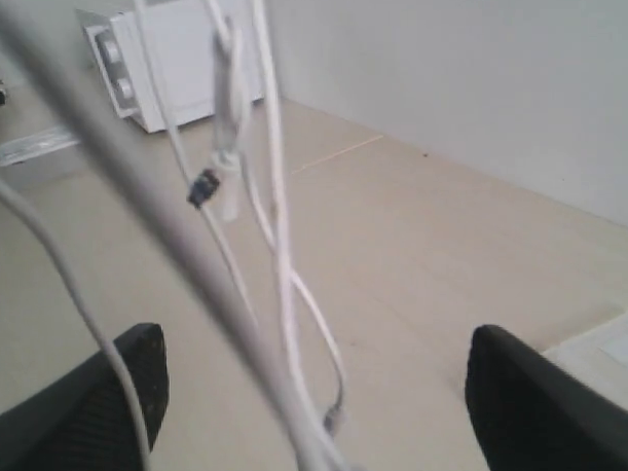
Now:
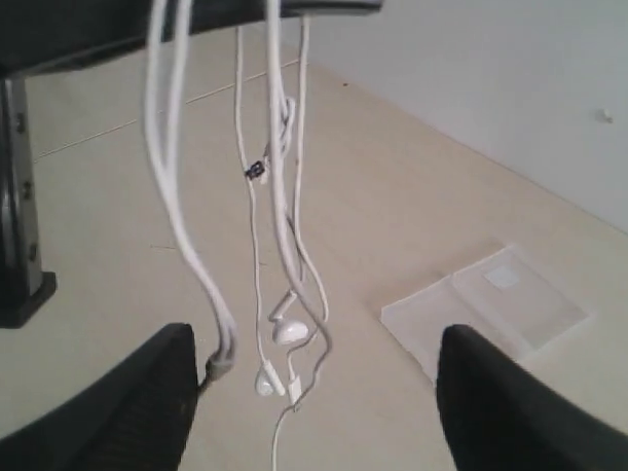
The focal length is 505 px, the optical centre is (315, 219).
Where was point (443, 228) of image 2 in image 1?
[543, 293]
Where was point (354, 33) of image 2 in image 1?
[428, 102]
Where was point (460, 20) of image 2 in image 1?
[540, 68]
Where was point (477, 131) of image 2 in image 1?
[575, 185]
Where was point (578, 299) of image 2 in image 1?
out of view
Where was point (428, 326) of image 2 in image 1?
hidden
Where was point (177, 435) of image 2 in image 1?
on the gripper
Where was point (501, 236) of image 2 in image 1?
[618, 300]
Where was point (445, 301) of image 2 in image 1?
hidden
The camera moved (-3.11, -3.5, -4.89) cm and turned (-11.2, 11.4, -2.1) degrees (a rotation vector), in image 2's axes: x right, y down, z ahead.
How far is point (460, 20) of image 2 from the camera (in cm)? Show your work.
Match in image 1: (540, 68)
Lens distortion: small
Corrected for the turn = (540, 68) rotated by (11.2, -11.4, 2.1) degrees = (447, -26)
Shift in y = -26 − 20 = -46 px
Pixels from centre = -26 − 219 = -245 px
Depth = (focal length × move down − pixels from centre × move ahead) / shift = (505 × (-3.5) − (-245) × (-4.89)) / (-46) = (-1767.5 − 1198.05) / (-46) = -2965.55 / (-46) = 64.5 cm
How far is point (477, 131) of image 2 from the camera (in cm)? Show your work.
Match in image 1: (575, 185)
Lens distortion: small
Corrected for the turn = (575, 185) rotated by (11.2, -11.4, 2.1) degrees = (466, 97)
Shift in y = 97 − 131 = -34 px
Pixels from centre = 97 − 219 = -122 px
Depth = (focal length × move down − pixels from centre × move ahead) / shift = (505 × (-3.5) − (-122) × (-4.89)) / (-34) = (-1767.5 − 596.58) / (-34) = -2364.08 / (-34) = 69.5 cm
